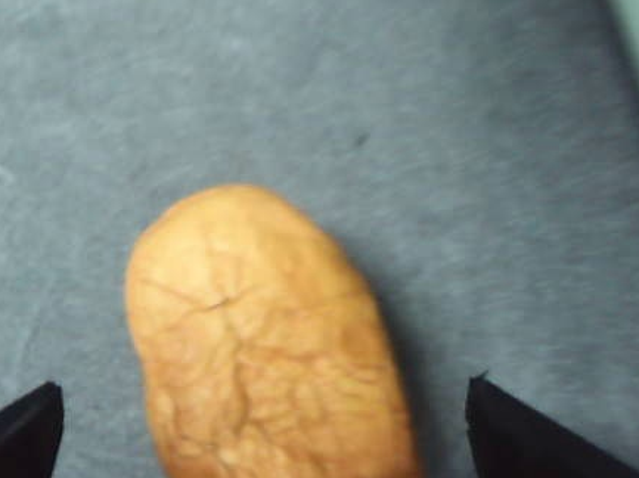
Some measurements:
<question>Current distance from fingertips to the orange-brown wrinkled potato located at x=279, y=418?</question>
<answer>0.006 m</answer>
